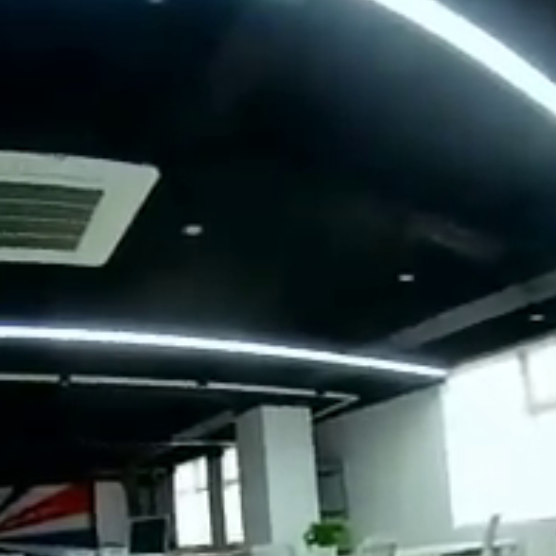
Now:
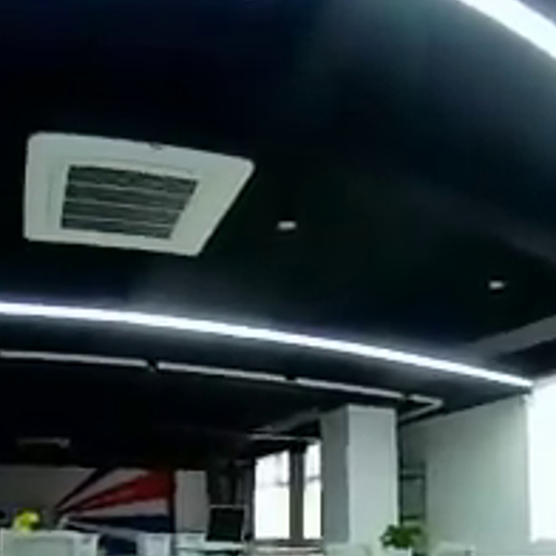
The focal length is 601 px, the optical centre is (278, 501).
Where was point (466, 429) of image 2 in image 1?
[381, 422]
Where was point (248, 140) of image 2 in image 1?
[153, 147]
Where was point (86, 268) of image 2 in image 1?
out of view
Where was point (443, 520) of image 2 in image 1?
[365, 514]
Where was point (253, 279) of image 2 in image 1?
[162, 286]
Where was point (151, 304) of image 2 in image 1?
[61, 318]
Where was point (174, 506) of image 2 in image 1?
[95, 520]
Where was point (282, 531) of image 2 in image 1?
[204, 538]
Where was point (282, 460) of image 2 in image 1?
[199, 466]
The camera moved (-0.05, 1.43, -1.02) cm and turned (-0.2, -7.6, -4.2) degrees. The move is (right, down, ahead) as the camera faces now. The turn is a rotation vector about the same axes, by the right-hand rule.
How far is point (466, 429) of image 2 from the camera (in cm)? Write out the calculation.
In image 1: (381, 422)
Lens distortion: too large to triangulate
Depth ≈ 637.0 cm
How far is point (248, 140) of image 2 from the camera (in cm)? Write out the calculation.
In image 1: (153, 147)
Lens distortion: too large to triangulate
Depth ≈ 222.6 cm
